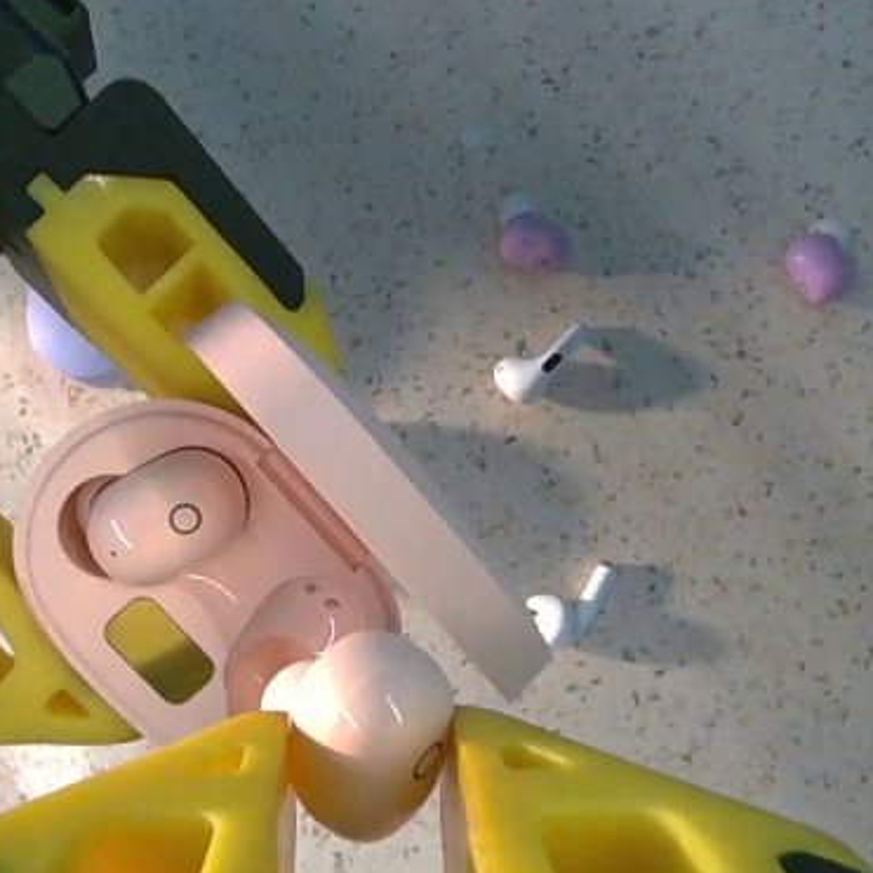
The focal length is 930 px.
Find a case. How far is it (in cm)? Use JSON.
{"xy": [208, 584], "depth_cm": 12.3}
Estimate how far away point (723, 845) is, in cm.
6.4
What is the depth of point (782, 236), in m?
0.289
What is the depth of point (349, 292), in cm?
29.5
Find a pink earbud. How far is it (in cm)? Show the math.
Position in the image: (358, 709)
Edges: (326, 649), (413, 816)
Size in the image = sqrt((413 - 326)^2 + (816 - 649)^2) = 188 px
Physical size: about 1.7 cm
Distance = focal length * physical size / size in the image = 930 * 1.7 / 188 = 8.4 cm
